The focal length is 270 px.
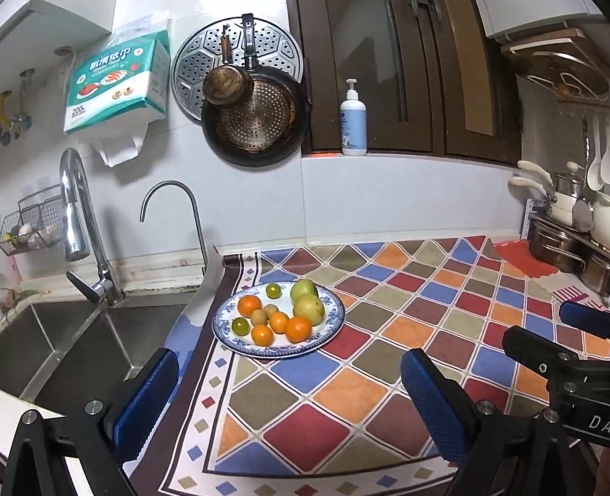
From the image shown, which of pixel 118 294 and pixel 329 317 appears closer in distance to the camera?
pixel 329 317

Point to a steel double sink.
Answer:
(50, 349)

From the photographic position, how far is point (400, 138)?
65.3 centimetres

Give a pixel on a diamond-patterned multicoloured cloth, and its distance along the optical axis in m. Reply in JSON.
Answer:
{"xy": [380, 370], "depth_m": 0.321}

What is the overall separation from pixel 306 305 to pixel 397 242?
1.138 ft

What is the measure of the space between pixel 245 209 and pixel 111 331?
41.3 cm

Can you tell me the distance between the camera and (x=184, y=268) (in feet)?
2.06

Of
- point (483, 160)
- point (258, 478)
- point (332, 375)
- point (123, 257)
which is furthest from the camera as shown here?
point (483, 160)

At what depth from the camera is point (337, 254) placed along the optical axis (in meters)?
0.64

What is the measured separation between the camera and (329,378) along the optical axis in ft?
1.04

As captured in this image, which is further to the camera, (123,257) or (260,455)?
(123,257)

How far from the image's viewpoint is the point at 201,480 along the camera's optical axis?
0.18m

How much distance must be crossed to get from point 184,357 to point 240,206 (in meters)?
0.36

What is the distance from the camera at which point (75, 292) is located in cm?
58.9

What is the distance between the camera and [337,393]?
0.29 meters

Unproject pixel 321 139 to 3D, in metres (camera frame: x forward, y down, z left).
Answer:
(0.640, -0.271, -0.043)

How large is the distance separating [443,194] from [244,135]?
1.686ft

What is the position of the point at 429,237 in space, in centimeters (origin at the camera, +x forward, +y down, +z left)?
(66.9, -3.4, -33.3)

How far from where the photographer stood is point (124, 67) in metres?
0.37

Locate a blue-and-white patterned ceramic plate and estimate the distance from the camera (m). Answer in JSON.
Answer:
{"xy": [334, 326], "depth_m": 0.398}
